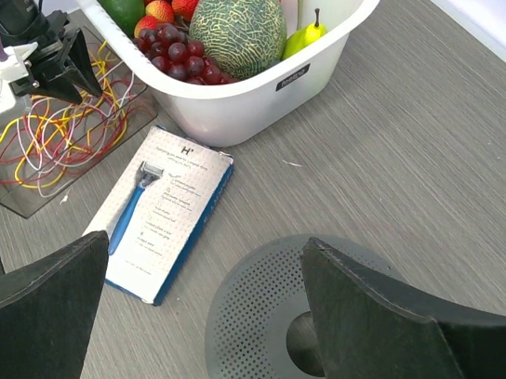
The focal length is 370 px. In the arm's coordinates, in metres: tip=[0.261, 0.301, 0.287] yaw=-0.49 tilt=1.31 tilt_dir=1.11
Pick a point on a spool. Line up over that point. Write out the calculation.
Spool: at (259, 302)
Where the gripper would land: (225, 312)
Error right in the picture ≈ 0.032 m
Error up in the picture ≈ 0.009 m
Picture right, in the arm's axes = (cos(yaw), sin(yaw)) = (cos(-0.49), sin(-0.49)) = (0.882, -0.471)
Picture up, in the arm's axes = (-sin(yaw), cos(yaw)) = (0.471, 0.882)
Move = error right × picture right + error up × picture up = 0.032 × (0.882, -0.471) + 0.009 × (0.471, 0.882) = (0.032, -0.007) m
New position = tip + move = (0.261, 0.301) + (0.032, -0.007) = (0.293, 0.294) m
Length of the move = √(0.032² + (-0.007)²) = 0.033 m
Lined up before moving (within 0.02 m)? 0.033 ≥ 0.02, so no
